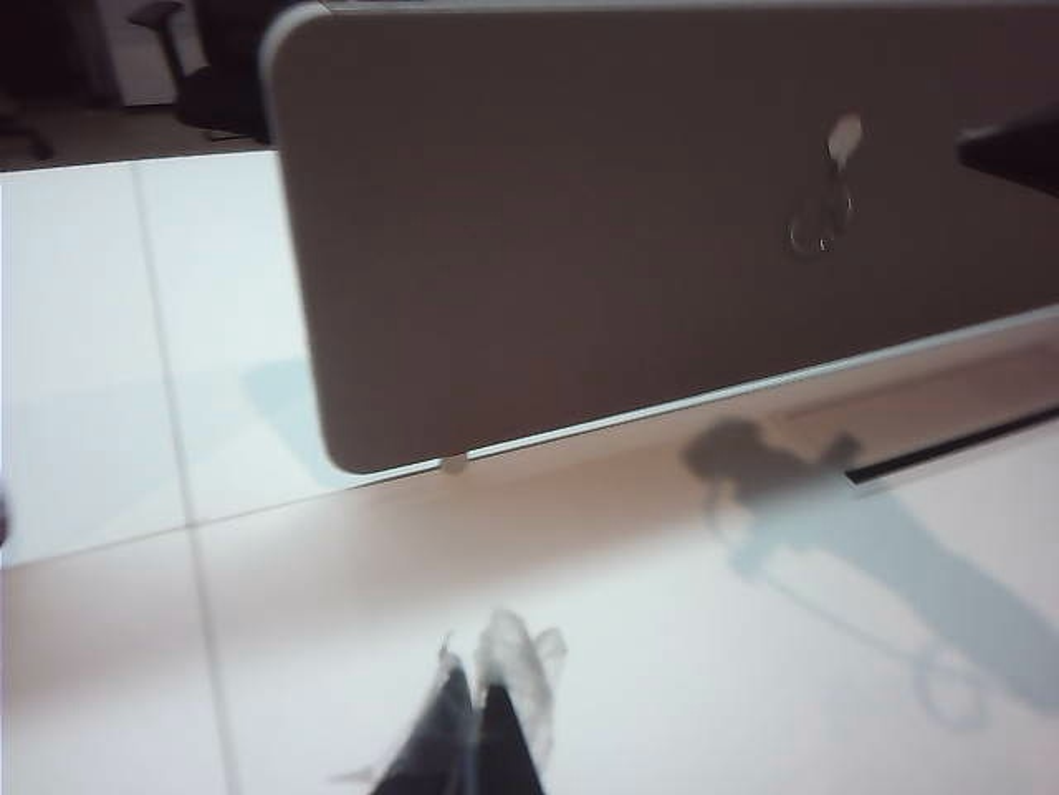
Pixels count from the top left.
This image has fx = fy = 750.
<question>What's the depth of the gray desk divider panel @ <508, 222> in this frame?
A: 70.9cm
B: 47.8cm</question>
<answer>B</answer>
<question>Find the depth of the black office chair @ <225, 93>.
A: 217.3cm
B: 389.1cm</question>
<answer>A</answer>
